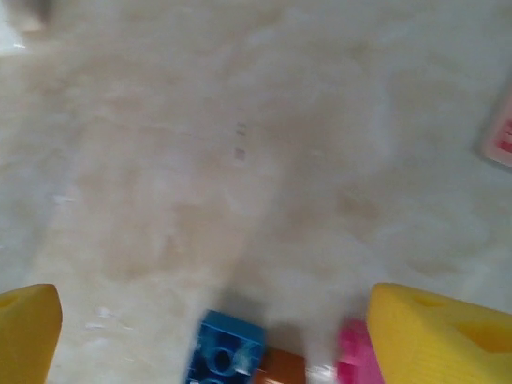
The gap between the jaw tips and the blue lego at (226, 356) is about 0.104 m.
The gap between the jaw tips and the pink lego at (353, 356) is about 0.113 m.
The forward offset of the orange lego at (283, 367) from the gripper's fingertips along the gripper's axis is 0.048 m.
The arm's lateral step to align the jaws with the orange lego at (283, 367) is 0.034 m to the right.
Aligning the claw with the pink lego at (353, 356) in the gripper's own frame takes 0.065 m to the right and 0.082 m down.
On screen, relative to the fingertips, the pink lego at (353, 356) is lower.
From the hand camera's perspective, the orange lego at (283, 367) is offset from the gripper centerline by 0.094 m down.
